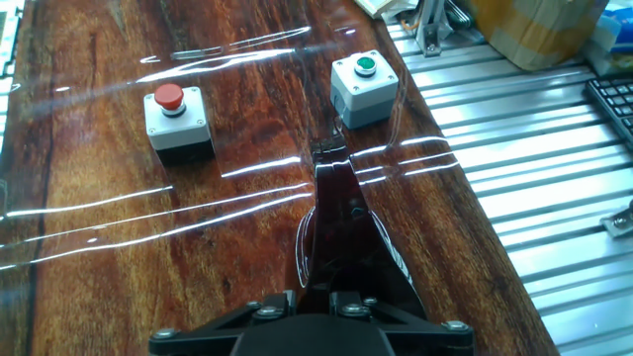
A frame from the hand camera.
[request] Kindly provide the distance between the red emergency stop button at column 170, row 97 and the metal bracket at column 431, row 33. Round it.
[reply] 44 cm.
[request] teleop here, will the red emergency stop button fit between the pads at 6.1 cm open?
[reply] Yes.
